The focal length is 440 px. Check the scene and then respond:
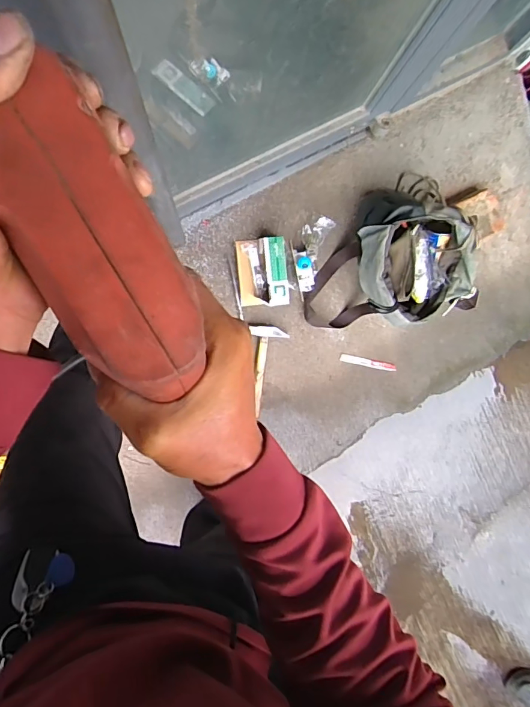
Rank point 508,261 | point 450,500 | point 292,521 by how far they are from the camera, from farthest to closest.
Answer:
1. point 450,500
2. point 508,261
3. point 292,521

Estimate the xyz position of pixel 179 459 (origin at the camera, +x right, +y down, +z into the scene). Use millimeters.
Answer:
(-44, 55, 228)

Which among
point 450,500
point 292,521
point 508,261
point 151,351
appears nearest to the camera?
point 151,351

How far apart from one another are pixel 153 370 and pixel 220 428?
0.241 ft

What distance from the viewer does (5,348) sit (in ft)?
0.693

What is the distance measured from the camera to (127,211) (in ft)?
0.573

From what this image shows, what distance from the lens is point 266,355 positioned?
3.691 feet

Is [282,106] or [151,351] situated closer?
[151,351]

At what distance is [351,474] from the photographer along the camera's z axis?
1.244 metres

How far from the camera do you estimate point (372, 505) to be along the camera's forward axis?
1.231 meters

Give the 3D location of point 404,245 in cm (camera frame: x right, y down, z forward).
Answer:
(29.8, -23.0, 94.1)

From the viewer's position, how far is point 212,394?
0.750ft

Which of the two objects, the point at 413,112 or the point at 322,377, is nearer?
the point at 413,112

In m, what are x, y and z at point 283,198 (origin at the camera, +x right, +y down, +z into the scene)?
(0.045, -0.367, 1.045)

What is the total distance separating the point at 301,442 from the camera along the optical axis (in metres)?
1.217

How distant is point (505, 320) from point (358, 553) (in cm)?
73.6

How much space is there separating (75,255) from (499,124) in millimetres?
1118

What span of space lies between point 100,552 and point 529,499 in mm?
1077

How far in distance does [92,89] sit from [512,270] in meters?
1.120

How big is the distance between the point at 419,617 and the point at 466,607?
123mm

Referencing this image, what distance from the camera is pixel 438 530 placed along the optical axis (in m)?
1.203

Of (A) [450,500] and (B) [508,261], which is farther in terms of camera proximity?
(A) [450,500]

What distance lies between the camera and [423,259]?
3.138 ft
